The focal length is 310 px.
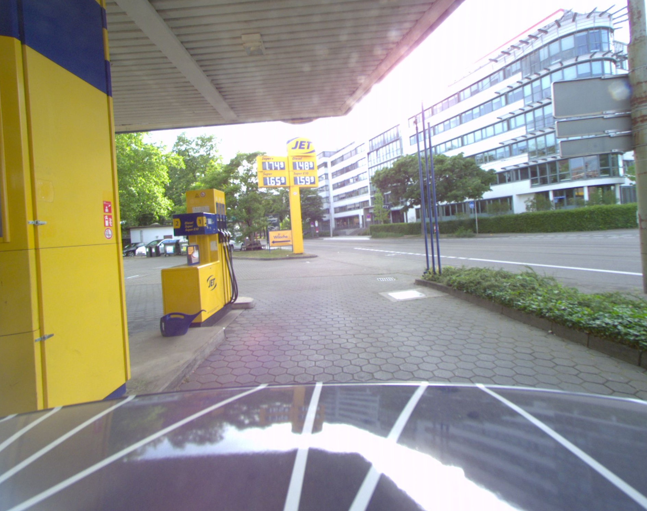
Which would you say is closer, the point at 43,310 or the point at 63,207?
the point at 43,310

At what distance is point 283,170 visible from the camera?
20.2m

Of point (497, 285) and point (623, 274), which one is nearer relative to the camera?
point (497, 285)

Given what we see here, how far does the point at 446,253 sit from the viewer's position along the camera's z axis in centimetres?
1773

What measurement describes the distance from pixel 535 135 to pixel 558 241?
20.6m

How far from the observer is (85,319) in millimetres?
2413

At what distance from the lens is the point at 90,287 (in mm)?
2459

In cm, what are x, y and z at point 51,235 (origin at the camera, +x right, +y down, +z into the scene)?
(-186, -14, 211)

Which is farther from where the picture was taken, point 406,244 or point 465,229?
point 465,229

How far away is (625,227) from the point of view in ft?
78.1

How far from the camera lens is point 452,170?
30289mm

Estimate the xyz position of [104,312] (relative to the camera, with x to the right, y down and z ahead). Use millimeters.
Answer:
(-1795, 459, 2602)

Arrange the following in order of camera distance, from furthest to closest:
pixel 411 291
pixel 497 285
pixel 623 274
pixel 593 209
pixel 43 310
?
pixel 593 209 > pixel 623 274 > pixel 411 291 > pixel 497 285 > pixel 43 310

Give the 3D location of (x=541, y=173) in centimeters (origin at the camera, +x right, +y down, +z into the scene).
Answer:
(2700, -1024, 3819)

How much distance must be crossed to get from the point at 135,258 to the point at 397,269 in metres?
24.2

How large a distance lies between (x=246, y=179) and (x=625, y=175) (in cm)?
3507

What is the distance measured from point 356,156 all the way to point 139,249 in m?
52.3

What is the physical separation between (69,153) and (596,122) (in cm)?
862

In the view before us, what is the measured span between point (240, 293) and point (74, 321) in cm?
691

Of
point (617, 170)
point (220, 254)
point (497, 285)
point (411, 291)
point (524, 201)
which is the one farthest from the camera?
point (524, 201)

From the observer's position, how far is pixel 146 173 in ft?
118

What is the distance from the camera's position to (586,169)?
30.6 meters

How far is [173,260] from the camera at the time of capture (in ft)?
76.9
